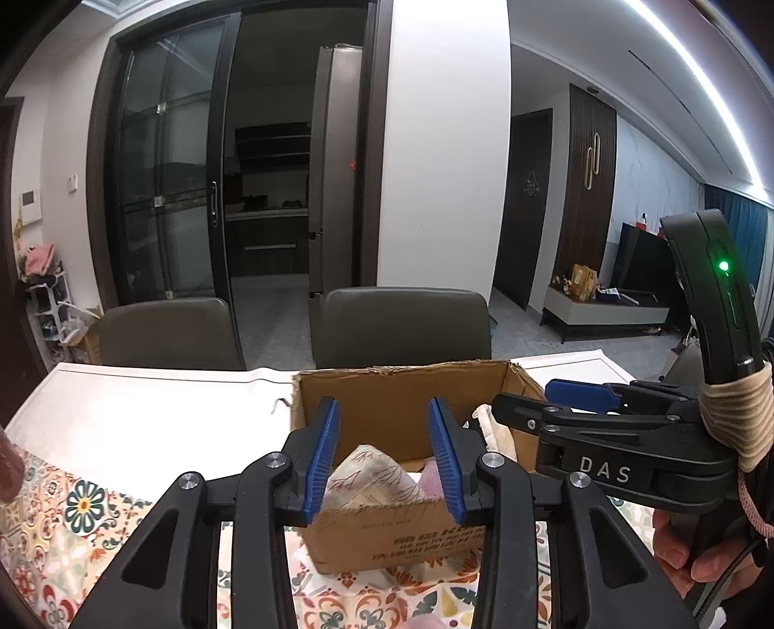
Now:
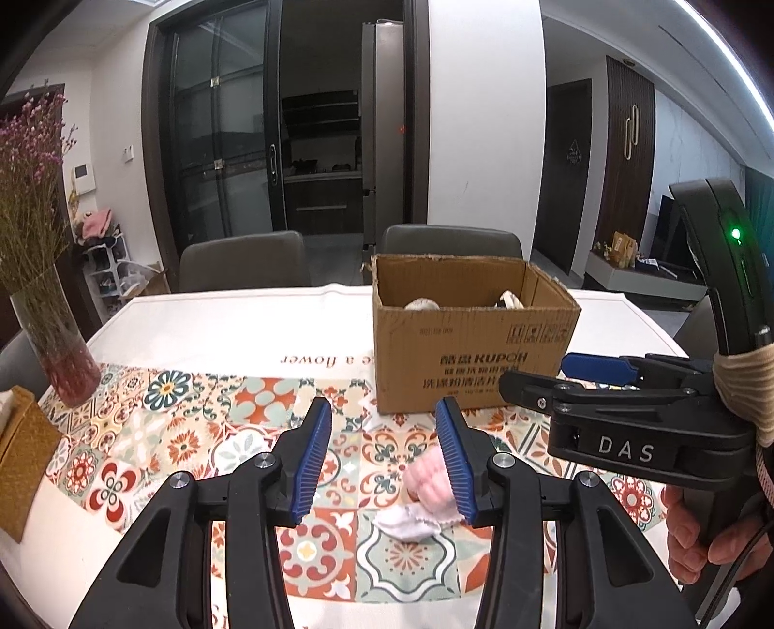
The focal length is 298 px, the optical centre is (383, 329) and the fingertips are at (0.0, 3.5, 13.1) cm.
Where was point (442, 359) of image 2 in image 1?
[397, 540]
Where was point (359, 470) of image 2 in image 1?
out of view
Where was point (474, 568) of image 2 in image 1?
out of view
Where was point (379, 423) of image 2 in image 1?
[321, 585]
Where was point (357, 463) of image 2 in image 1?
out of view
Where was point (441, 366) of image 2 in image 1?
[396, 544]
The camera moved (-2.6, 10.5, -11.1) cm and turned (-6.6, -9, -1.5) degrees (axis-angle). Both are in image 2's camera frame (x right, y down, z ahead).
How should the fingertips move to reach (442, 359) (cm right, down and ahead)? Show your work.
In image 1: (397, 540)
Lens distortion: too large to triangulate
Depth ≈ 30.6 cm
Right of the camera = (x - centre x) × depth / focal length = (442 - 383) × 30.6 / 298 = 6.1 cm
Down from the camera = (y - centre y) × depth / focal length = (359 - 329) × 30.6 / 298 = 3.1 cm
Offset = (right, down, depth) - fingertips = (6.1, 3.1, 30.6) - (0.0, 3.5, 13.1) = (6.1, -0.4, 17.5) cm
Between the fingers? no
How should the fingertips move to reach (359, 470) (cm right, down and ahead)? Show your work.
In image 1: out of view, so can't triangulate
Depth ≈ 29.3 cm
Right of the camera ≈ -2.6 cm
Down from the camera ≈ 15.1 cm
Offset = (right, down, depth) - fingertips = (-2.6, 15.1, 29.3) - (0.0, 3.5, 13.1) = (-2.6, 11.6, 16.2) cm
Between the fingers? no
